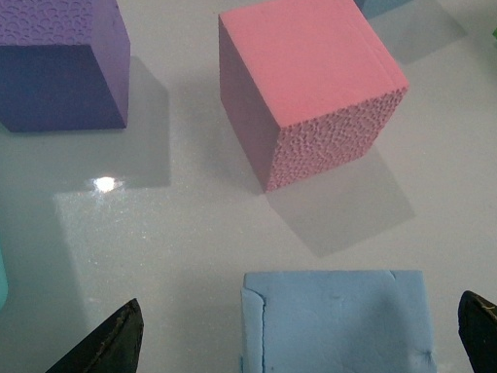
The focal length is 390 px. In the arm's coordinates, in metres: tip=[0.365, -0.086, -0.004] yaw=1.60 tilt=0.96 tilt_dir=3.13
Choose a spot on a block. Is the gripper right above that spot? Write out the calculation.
Block: pixel (311, 84)
Where the gripper would land: (278, 309)
Error right in the image ≈ 0.014 m
Error up in the image ≈ 0.086 m
Image right, in the arm's axes = (cos(yaw), sin(yaw)) = (cos(1.60), sin(1.60)) = (-0.029, 1.000)
Image up, in the arm's axes = (-sin(yaw), cos(yaw)) = (-1.000, -0.029)
Move = error right * image right + error up * image up = 0.014 * (-0.029, 1.000) + 0.086 * (-1.000, -0.029) = (-0.086, 0.012) m
Goal = tip + move = (0.365, -0.086) + (-0.086, 0.012) = (0.279, -0.074) m
Length of the move = sqrt((-0.086)^2 + 0.012^2) = 0.087 m
Lined up (within 0.02 m)? 0.087 >= 0.02, so no
